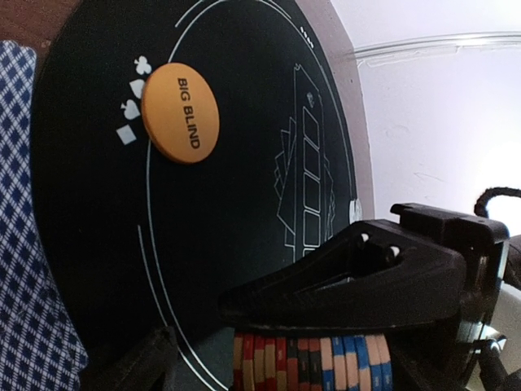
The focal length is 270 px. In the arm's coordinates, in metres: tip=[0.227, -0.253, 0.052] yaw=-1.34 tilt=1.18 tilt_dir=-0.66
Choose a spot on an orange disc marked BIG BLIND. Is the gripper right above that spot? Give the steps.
Orange disc marked BIG BLIND: at (180, 112)
Where the gripper would land: (186, 325)
Gap right in the image ≈ -0.017 m
Gap up in the image ≈ 0.095 m
Image right, in the arm's axes = (cos(yaw), sin(yaw)) = (cos(-1.34), sin(-1.34)) = (0.229, -0.973)
Image up, in the arm's axes = (-sin(yaw), cos(yaw)) = (0.973, 0.229)
Move = gap right · image right + gap up · image up = -0.017 · (0.229, -0.973) + 0.095 · (0.973, 0.229) = (0.089, 0.038) m
Target = tip + move = (0.227, -0.253) + (0.089, 0.038) = (0.316, -0.215) m
Distance to move = √(0.089² + 0.038²) = 0.097 m
Lined up (within 0.02 m)? 0.097 ≥ 0.02, so no
